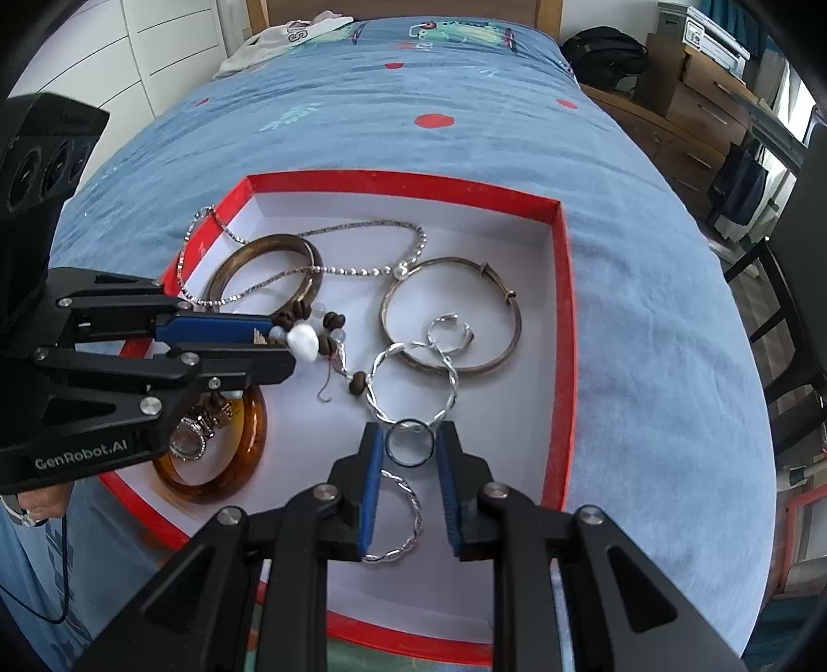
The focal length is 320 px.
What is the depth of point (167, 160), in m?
0.304
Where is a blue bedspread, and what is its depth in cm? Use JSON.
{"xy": [673, 451], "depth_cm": 10.8}
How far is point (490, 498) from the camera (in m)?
0.074
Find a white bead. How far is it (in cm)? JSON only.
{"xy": [303, 341], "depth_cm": 13.3}
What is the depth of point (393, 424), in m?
0.129
